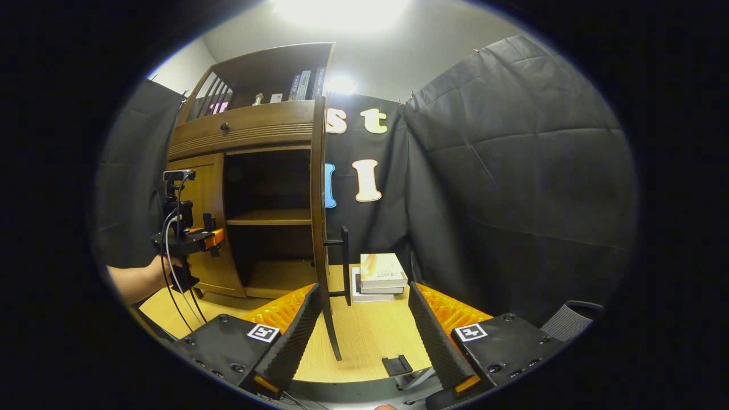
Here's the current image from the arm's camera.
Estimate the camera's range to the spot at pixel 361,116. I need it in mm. 1250
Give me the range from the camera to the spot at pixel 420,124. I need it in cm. 104.7
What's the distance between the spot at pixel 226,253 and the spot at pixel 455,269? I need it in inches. 38.6
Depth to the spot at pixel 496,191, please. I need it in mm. 550
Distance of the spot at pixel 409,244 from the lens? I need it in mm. 1206
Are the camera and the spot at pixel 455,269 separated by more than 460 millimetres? yes
